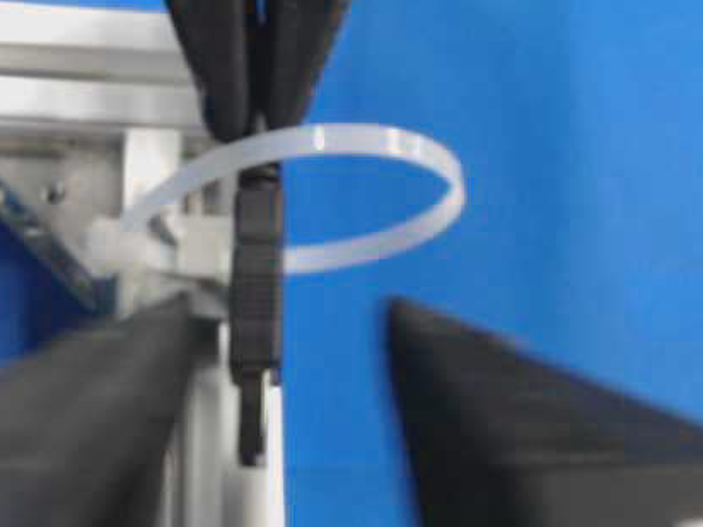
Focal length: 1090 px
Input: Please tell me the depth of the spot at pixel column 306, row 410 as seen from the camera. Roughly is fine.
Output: 22cm
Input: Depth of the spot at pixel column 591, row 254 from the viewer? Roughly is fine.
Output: 25cm
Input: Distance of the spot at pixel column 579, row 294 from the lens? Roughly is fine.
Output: 24cm
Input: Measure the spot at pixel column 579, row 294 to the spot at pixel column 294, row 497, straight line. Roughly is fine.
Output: 8cm
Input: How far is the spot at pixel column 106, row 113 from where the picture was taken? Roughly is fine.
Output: 21cm
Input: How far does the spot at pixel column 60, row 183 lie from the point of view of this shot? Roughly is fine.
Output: 20cm
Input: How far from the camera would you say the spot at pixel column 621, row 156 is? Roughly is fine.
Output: 26cm
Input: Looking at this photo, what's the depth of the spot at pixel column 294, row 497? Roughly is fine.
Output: 21cm
